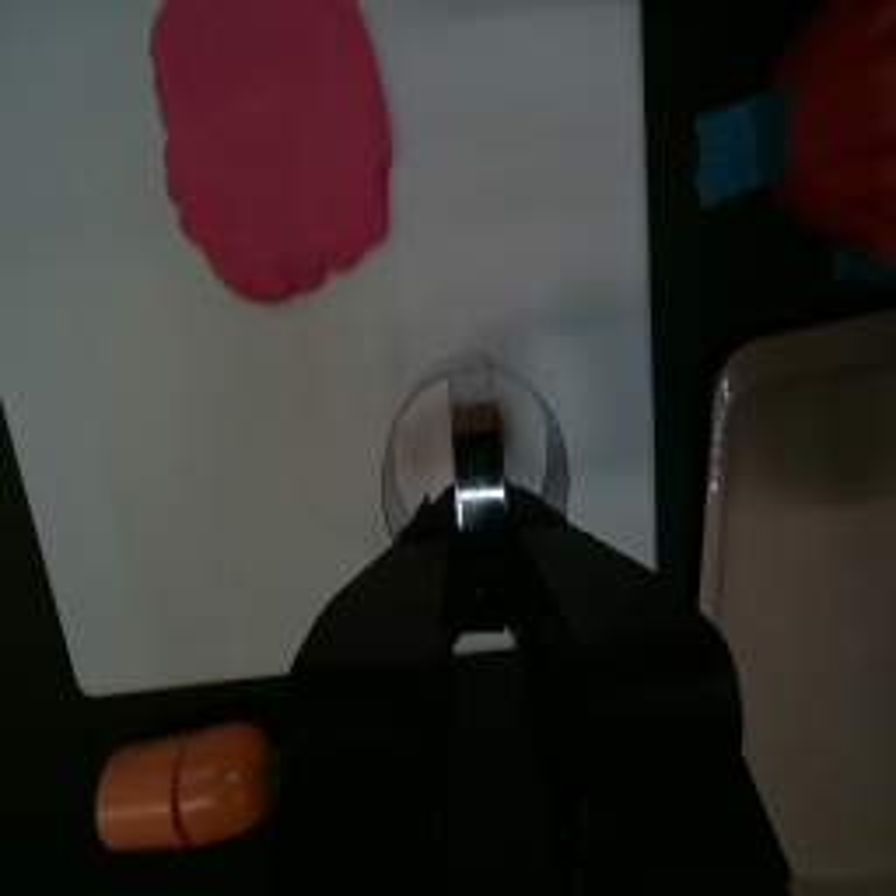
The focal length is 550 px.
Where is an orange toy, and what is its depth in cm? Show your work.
Location: (183, 785)
Endpoints: (96, 808), (268, 774)
Apparent span = √((268 − 96)² + (808 − 774)²) = 175 px
Actual span ≈ 7.8 cm
Depth = focal length × actual span / apparent span = 550 × 7.8 / 175 = 24.5 cm
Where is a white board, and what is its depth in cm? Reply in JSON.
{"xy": [530, 211], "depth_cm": 20.5}
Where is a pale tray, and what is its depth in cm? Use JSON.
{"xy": [824, 491], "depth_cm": 22.6}
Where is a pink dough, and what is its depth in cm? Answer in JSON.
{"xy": [274, 148], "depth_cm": 20.3}
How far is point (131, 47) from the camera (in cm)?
19.9
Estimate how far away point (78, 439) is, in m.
0.234
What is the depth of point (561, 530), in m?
0.109
